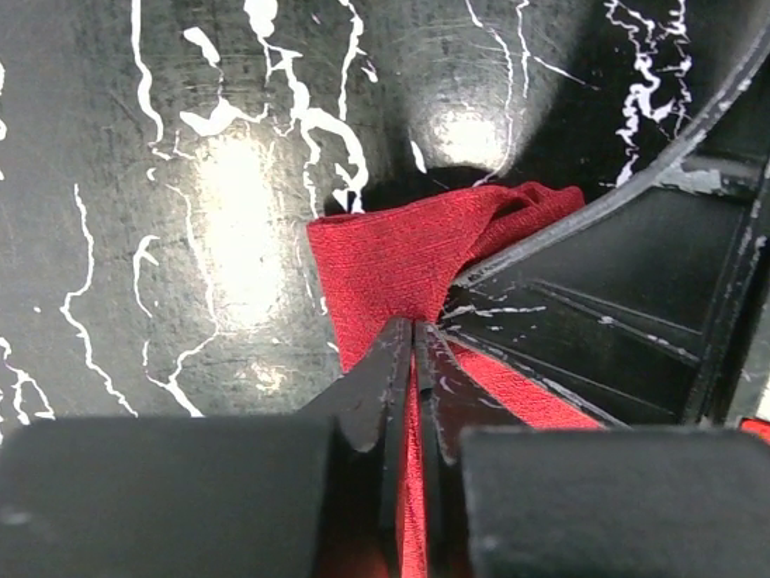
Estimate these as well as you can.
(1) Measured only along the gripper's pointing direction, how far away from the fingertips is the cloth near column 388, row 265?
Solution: 1.5 cm
